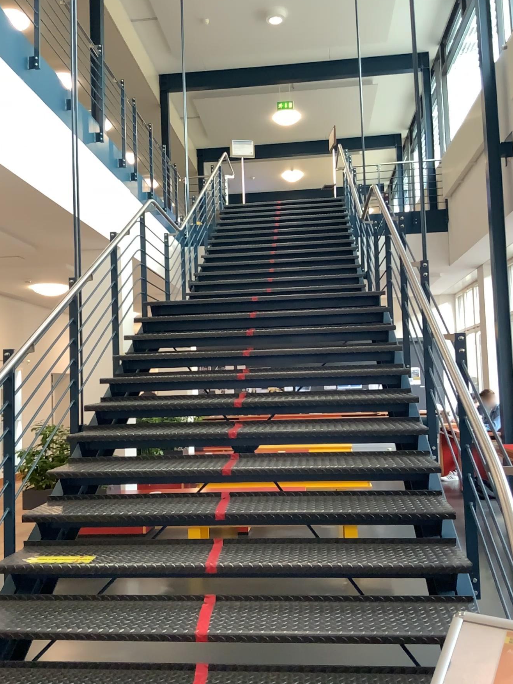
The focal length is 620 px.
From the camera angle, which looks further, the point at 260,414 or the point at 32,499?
the point at 260,414

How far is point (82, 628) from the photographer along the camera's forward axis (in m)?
2.54

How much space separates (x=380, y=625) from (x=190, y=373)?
255 cm

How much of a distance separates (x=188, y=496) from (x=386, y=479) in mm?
1080

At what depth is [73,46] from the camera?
4.47m

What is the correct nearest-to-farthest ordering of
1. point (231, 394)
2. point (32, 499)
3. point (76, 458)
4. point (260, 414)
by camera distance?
point (32, 499) → point (76, 458) → point (260, 414) → point (231, 394)

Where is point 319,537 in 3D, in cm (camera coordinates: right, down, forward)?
(30, 93, 297)

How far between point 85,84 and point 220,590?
3.72m

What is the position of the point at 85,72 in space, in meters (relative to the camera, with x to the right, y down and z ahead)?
(-1.26, -1.99, 4.59)

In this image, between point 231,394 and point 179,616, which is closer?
point 179,616

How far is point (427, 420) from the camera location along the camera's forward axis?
3715mm

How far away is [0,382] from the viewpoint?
3120 mm

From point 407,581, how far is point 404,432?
1.24 meters

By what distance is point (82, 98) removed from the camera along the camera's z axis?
4629 millimetres

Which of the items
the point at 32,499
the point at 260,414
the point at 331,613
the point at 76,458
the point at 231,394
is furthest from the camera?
the point at 231,394

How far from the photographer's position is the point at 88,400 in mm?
4319

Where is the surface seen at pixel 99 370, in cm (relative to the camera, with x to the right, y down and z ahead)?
(-116, 22, 461)

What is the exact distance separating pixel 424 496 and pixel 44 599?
6.18 ft

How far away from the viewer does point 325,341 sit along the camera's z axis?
4885 mm

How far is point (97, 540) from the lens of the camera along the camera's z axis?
121 inches

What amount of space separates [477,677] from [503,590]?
1.13m

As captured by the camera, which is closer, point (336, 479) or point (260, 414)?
point (336, 479)

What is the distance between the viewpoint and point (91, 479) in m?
3.49
